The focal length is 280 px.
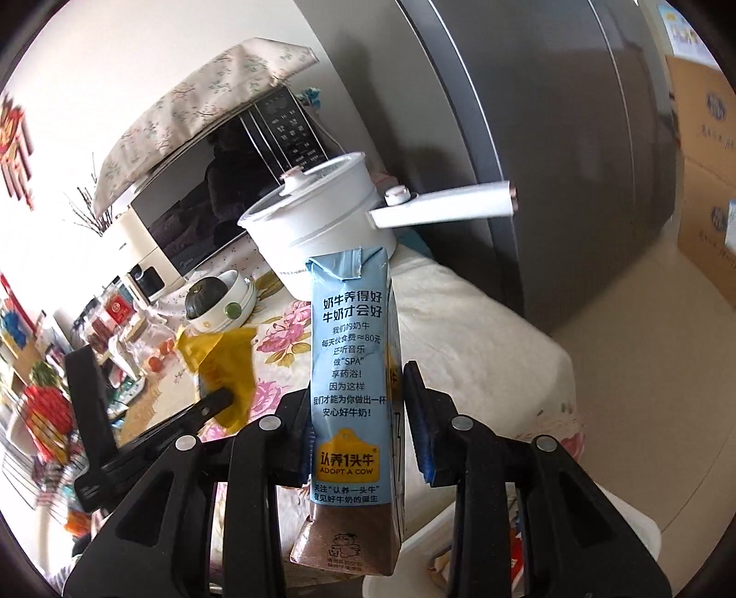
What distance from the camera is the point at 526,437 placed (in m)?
0.211

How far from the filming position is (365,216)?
1.302ft

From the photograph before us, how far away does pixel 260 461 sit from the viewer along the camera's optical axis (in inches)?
2.38

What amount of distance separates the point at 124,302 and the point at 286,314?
720 mm

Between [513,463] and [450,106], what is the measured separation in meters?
0.421

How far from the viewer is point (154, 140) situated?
1.300ft

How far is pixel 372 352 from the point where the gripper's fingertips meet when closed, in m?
0.045

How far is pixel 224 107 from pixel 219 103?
0.016 meters

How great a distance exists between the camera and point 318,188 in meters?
0.342

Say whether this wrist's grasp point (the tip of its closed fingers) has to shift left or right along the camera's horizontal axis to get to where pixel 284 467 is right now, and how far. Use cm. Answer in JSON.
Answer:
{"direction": "left", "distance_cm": 2.4}

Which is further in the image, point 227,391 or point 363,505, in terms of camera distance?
point 227,391

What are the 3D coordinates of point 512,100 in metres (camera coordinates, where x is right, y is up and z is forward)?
(0.186, 0.257, 0.261)

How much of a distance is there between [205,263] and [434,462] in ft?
2.397

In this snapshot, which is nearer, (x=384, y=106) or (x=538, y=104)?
(x=538, y=104)

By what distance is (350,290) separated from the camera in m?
0.097

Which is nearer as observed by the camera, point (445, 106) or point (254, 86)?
point (445, 106)

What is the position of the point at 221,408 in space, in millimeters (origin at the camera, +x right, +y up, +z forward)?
(-127, -93, 209)

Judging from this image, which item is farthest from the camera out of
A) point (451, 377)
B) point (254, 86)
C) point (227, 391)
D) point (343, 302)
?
point (254, 86)

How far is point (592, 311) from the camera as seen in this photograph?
525 millimetres

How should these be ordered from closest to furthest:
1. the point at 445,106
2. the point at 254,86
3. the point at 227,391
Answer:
the point at 227,391
the point at 445,106
the point at 254,86

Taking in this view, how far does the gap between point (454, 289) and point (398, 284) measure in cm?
9.0

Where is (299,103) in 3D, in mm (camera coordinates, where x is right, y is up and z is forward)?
(-142, 407, 471)

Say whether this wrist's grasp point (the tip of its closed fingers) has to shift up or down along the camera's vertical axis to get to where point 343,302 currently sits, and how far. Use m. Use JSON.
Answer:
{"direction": "up", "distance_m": 0.036}

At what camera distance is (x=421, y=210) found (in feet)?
1.157

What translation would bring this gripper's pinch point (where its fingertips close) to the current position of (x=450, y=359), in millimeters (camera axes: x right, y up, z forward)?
(82, -23, 145)

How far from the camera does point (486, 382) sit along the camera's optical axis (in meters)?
0.234

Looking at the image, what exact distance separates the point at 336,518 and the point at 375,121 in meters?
0.807
